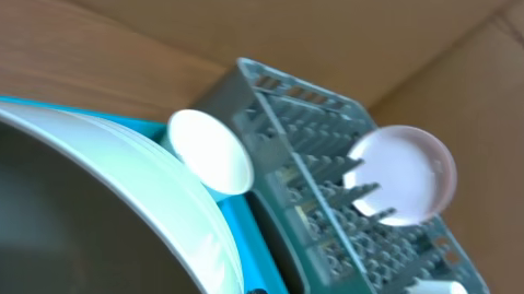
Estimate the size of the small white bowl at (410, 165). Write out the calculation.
Real size ≈ 18.4 cm
Opposite edges: (400, 126), (400, 225)
Size in the image = 225 − 126 = 99 px
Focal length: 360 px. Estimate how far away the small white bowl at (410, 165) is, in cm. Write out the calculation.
Depth = focal length × real size ÷ size in the image = 360 × 18.4 ÷ 99 = 66.9 cm
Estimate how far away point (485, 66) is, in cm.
96.1
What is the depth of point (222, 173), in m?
0.456
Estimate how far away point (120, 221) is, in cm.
11.2
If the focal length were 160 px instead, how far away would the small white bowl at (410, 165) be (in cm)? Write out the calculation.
Depth = focal length × real size ÷ size in the image = 160 × 18.4 ÷ 99 = 29.7 cm
